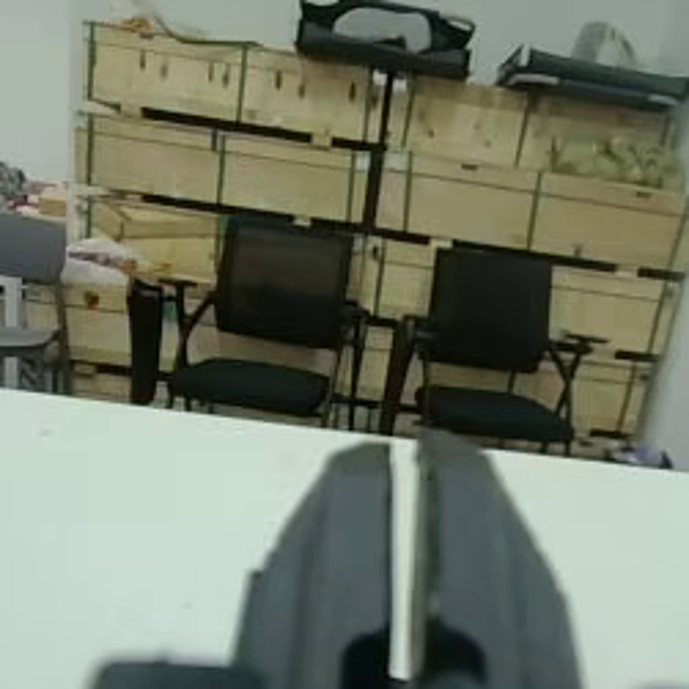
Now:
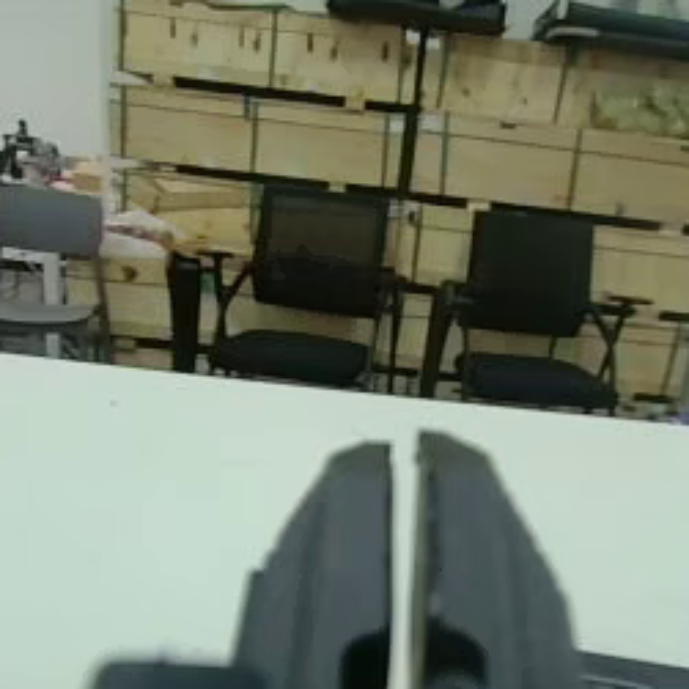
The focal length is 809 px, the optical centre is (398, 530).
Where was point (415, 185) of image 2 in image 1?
[379, 221]
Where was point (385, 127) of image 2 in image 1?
[351, 164]
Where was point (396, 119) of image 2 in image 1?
[362, 157]
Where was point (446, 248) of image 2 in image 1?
[407, 283]
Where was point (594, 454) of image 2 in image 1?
[527, 493]
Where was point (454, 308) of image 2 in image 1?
[414, 342]
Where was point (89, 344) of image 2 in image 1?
[47, 368]
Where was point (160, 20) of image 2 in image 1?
[130, 52]
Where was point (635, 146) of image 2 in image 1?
[593, 191]
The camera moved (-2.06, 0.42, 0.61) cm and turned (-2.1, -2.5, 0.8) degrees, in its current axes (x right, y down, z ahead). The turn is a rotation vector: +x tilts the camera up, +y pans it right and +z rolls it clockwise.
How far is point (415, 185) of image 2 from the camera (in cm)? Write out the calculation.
In image 1: (379, 221)
Lens distortion: small
With the camera's turn undone = (379, 221) rotated by (2.1, 2.5, -0.8) degrees = (410, 187)
Shift in x = 410 - 415 = -5 px, too small to triangulate
Depth ~ 290.8 cm
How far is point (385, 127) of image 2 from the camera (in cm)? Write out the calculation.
In image 1: (351, 164)
Lens distortion: small
With the camera's turn undone = (351, 164) rotated by (2.1, 2.5, -0.8) degrees = (380, 129)
Shift in x = 380 - 385 = -5 px, too small to triangulate
Depth ~ 287.6 cm
